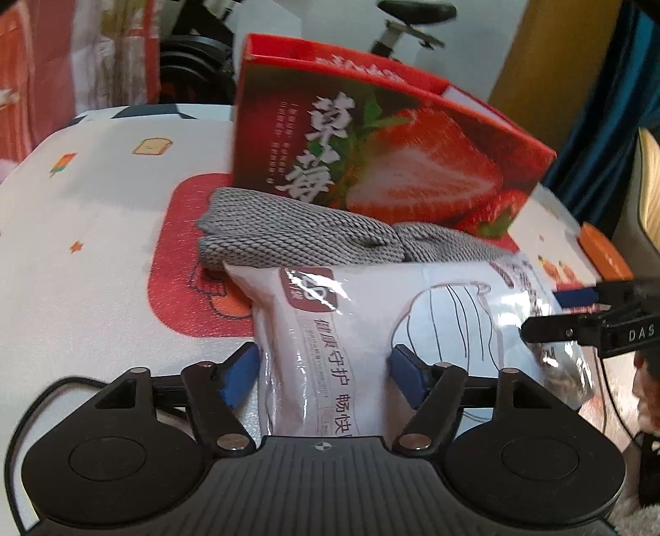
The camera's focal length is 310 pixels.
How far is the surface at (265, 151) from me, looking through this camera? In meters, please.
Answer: I'd estimate 0.195 meters.
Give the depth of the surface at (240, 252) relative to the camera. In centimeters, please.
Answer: I'd estimate 18.0 centimeters.
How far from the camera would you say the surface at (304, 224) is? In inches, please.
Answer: Roughly 8.0 inches.
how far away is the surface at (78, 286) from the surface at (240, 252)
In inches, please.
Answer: About 4.7 inches, straight-line.
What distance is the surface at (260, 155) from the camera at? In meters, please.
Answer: 0.197 meters.
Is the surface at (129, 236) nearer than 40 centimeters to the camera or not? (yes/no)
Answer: Yes
